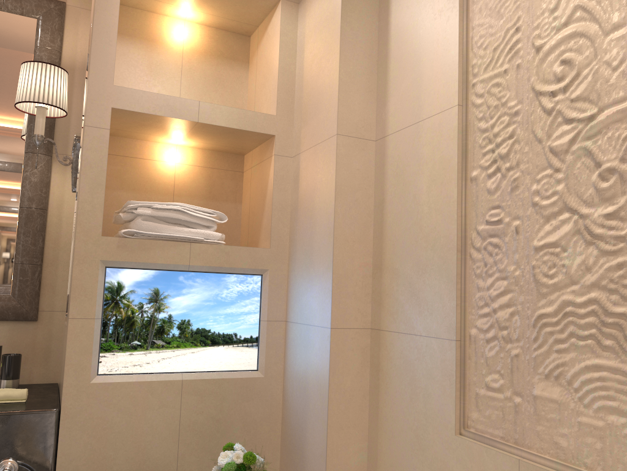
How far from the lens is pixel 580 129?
116cm

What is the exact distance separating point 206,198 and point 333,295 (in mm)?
881

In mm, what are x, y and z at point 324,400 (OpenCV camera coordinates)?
(36, 527, 1742)

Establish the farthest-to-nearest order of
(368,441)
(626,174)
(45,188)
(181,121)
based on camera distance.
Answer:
(45,188)
(181,121)
(368,441)
(626,174)

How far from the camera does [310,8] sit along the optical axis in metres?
2.10

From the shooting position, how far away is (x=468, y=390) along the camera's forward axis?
1.41 metres

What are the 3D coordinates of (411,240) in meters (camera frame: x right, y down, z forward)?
(0.30, 0.01, 1.64)

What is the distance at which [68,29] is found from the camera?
2.29 m

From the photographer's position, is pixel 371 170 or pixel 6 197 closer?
pixel 371 170

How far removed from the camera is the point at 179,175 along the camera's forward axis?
232cm

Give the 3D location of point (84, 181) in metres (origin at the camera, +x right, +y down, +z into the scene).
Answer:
(-0.76, -0.18, 1.81)

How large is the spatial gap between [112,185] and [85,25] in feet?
2.36

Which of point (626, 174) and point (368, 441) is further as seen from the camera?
point (368, 441)

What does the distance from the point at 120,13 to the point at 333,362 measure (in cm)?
168

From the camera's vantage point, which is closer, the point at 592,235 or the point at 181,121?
the point at 592,235

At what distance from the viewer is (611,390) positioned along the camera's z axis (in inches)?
41.6

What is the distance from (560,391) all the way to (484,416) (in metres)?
0.25

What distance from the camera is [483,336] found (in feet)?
4.52

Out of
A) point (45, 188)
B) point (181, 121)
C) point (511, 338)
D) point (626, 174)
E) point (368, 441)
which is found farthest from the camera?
point (45, 188)

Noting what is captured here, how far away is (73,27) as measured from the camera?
2296 mm

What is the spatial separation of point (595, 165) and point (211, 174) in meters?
1.63

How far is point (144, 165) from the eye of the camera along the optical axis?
2.26 m

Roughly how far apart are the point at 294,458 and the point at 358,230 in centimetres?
83
